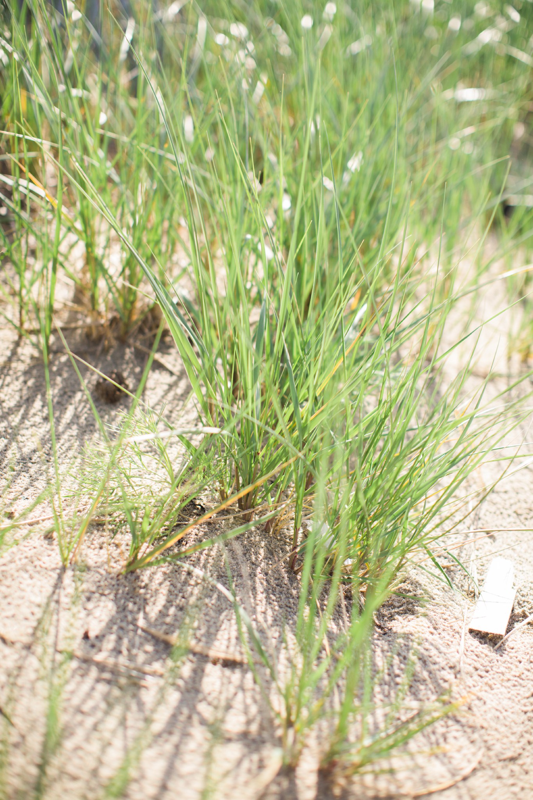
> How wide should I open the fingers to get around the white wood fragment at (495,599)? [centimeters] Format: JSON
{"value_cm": 2.7}
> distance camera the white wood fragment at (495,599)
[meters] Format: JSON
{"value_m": 0.553}
